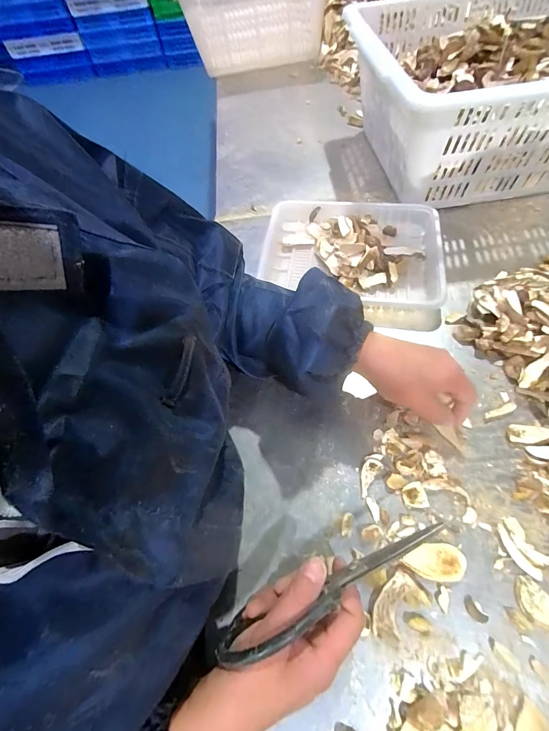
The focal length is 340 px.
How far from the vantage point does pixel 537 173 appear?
0.512 metres

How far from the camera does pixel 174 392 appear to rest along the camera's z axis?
8.92 inches

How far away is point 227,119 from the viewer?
779 millimetres

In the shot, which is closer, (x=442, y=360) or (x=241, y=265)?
(x=442, y=360)

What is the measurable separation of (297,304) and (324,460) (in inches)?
7.01

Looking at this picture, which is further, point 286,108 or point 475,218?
point 286,108

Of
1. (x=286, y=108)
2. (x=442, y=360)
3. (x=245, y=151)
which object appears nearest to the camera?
(x=442, y=360)

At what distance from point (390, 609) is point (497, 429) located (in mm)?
221

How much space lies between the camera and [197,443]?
0.766ft

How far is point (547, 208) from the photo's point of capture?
20.98 inches

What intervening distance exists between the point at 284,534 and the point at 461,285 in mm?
408

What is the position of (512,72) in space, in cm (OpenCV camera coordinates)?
(33.9, -42.0, 45.7)

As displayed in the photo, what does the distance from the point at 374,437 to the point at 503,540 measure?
0.492 feet

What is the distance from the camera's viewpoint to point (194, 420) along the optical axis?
0.774ft

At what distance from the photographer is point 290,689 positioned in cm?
24.5

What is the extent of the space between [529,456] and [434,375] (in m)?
0.158

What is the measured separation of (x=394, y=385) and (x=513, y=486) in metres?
0.172

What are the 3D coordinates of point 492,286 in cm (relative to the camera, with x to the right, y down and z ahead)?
(27.9, -10.3, 42.4)

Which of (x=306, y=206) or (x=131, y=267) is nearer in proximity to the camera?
(x=131, y=267)

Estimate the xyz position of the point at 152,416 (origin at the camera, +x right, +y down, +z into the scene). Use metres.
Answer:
(-0.074, 0.030, 0.213)

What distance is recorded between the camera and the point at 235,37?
32.09 inches

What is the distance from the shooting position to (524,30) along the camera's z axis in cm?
45.3

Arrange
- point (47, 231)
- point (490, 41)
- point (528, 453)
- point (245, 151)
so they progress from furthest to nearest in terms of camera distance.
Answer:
point (245, 151) → point (490, 41) → point (528, 453) → point (47, 231)
